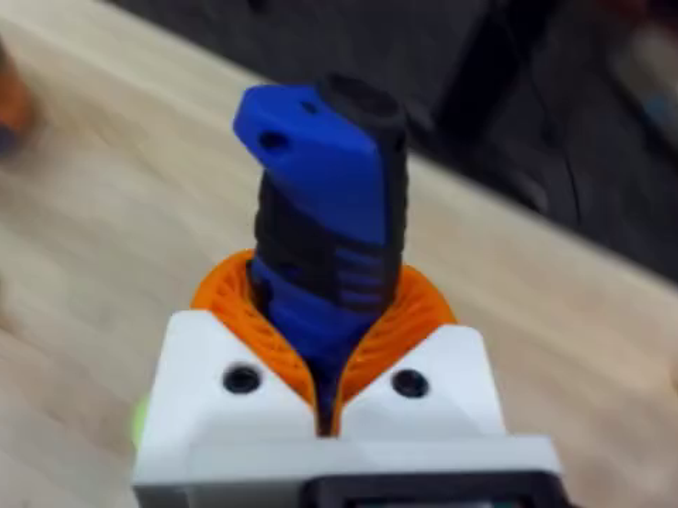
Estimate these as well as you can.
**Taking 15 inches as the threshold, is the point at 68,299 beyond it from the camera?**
yes

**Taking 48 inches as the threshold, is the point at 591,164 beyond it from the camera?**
yes

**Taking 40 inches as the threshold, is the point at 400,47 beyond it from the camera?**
yes

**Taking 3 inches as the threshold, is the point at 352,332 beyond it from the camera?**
yes

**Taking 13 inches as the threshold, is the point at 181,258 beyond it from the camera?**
yes

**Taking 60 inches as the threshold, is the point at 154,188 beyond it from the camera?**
no

